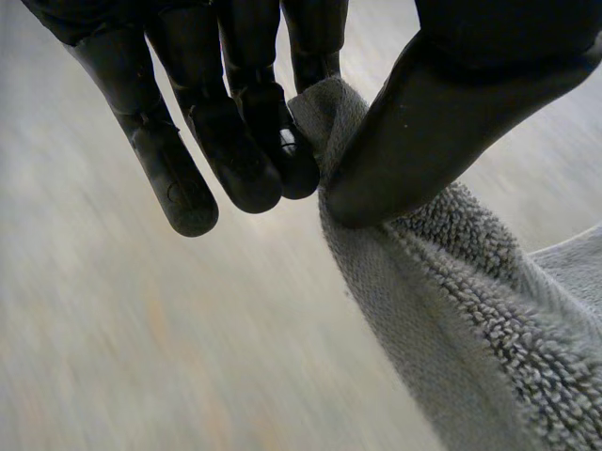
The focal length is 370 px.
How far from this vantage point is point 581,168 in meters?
0.716

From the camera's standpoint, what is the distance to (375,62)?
887 millimetres

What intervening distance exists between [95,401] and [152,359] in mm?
78

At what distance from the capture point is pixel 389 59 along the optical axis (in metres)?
0.895

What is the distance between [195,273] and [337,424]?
277 millimetres

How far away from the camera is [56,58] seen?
28.33 inches

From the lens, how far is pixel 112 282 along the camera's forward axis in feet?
1.698

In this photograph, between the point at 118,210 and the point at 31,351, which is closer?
the point at 31,351

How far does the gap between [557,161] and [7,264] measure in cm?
96.2

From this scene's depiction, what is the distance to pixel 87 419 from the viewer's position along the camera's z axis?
1.426 ft

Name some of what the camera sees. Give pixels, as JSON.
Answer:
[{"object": "towel", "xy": [470, 311]}]

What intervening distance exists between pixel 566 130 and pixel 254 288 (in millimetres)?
738

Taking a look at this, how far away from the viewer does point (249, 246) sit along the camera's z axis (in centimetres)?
56.2

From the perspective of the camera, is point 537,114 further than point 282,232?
Yes

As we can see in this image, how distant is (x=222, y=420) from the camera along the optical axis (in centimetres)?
44.4

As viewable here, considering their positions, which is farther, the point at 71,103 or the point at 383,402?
the point at 71,103

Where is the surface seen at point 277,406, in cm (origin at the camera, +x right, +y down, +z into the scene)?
(-3.0, 22.1, 45.6)

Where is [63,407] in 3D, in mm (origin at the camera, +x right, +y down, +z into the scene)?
(-286, 215, 439)
